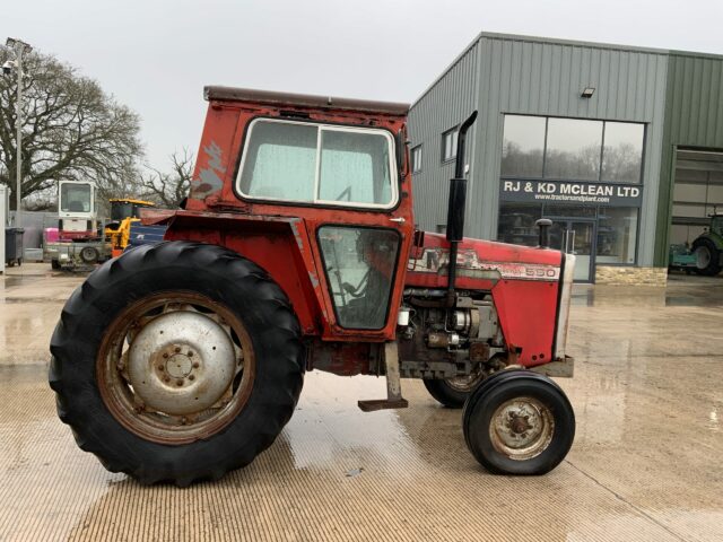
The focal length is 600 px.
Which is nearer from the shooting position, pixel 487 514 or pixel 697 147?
pixel 487 514

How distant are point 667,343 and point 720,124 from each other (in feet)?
43.9

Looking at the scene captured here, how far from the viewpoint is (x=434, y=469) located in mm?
3744

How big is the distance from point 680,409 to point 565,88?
14128mm

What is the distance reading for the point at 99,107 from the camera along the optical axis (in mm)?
29328

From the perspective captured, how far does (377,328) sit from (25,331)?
6.32m

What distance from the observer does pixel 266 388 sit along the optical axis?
3.25 meters

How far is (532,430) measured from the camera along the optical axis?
3.73 meters

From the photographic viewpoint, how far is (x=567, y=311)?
169 inches

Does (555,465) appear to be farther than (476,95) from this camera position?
No

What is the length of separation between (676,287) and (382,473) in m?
19.0

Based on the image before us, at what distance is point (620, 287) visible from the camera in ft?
59.9

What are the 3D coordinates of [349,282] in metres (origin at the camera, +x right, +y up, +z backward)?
(-0.07, -0.07, -3.59)

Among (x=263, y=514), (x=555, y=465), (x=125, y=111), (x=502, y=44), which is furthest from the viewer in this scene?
(x=125, y=111)

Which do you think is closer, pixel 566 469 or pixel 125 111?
pixel 566 469

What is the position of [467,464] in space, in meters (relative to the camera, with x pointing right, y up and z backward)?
(0.67, -1.23, -3.83)

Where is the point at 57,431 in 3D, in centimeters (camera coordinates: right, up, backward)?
(-212, -112, -421)

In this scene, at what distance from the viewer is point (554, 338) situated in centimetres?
425

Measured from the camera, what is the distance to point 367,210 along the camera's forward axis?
3572 millimetres

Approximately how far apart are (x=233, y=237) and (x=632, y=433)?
334 centimetres

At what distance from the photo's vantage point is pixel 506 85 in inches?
680

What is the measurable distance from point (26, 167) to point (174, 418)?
3027cm

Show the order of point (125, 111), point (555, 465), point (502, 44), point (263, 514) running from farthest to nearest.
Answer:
point (125, 111) → point (502, 44) → point (555, 465) → point (263, 514)
